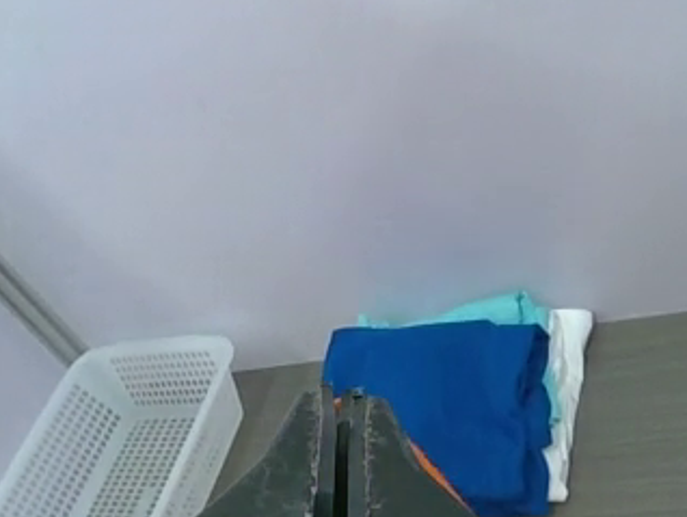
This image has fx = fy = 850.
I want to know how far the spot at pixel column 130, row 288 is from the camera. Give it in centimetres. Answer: Roughly 103.6 cm.
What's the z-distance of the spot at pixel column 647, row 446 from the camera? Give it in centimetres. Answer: It's about 77.1 cm away.
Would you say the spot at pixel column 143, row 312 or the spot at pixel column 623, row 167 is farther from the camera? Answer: I think the spot at pixel column 143, row 312.
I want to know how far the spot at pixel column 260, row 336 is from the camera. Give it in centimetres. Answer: That's 104.7 cm.
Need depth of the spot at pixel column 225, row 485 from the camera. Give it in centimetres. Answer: It's roughly 97.0 cm from the lens.
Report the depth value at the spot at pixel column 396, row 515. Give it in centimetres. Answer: The depth is 8.8 cm.
